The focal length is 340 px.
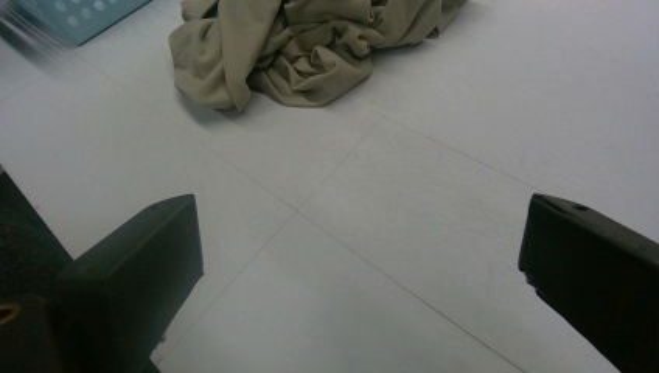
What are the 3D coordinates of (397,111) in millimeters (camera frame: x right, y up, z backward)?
(48, 53, -239)

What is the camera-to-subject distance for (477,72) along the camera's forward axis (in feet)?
0.816

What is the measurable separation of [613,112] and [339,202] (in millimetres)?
185

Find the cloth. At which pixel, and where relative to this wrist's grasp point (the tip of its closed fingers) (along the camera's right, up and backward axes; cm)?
[311, 47], offset (-2.1, 10.8, -13.4)

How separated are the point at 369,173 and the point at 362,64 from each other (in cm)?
9.0

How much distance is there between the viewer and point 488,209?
7.53 inches

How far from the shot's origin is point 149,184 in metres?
0.233

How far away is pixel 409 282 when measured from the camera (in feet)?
0.575

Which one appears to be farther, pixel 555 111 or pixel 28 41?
pixel 28 41

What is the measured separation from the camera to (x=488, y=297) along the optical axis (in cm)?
16.6

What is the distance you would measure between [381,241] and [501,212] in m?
0.069

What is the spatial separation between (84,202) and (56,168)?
0.049 metres

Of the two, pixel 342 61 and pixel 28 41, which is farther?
pixel 28 41

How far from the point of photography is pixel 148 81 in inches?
11.60

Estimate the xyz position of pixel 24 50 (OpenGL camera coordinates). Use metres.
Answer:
(-0.318, 0.142, -0.351)

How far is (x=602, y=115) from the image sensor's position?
0.215m

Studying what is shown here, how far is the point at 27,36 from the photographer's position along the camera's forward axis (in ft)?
1.200
